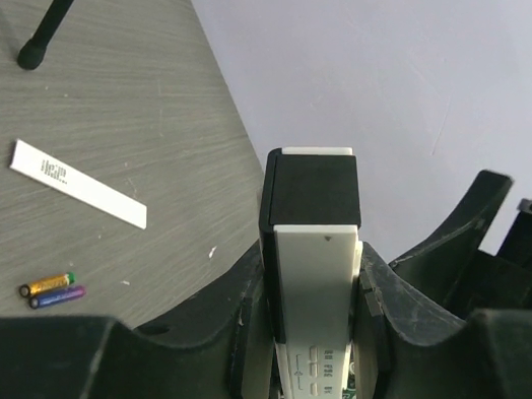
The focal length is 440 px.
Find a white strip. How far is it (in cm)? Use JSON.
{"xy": [39, 165], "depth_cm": 37.8}
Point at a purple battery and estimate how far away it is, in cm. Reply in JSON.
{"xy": [66, 294], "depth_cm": 35.1}
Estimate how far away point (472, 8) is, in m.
0.755
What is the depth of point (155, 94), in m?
0.595
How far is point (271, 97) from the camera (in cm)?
84.3
